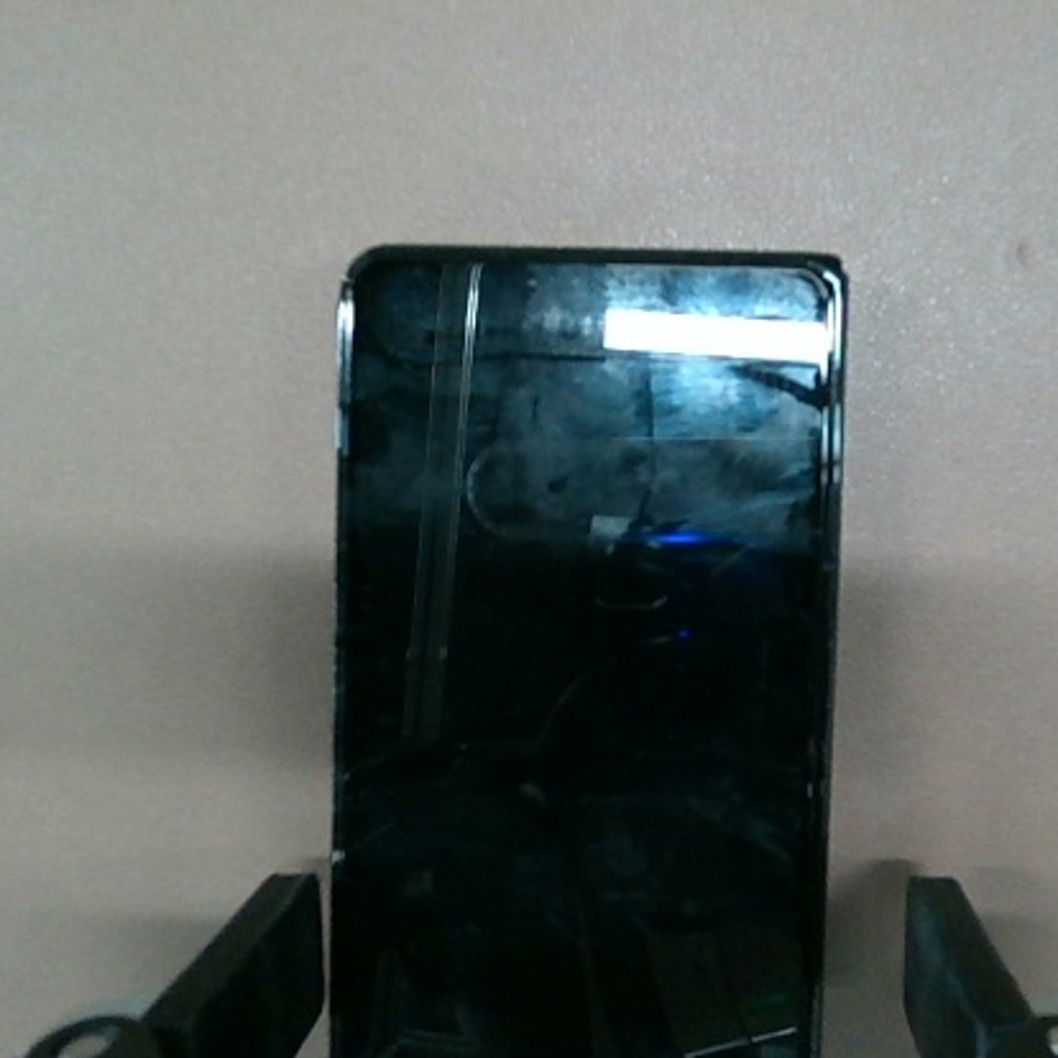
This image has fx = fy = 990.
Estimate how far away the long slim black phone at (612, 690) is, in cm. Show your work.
True span ≈ 6.9 cm
Endpoints: (337, 686), (832, 694)
Span in pixels = √((832 - 337)² + (694 - 686)²) = 495 px
Distance = focal length × true span / span in pixels = 990 × 6.9 / 495 = 13.8 cm
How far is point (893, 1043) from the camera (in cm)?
15.4
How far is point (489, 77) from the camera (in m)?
0.14
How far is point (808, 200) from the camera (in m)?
0.14
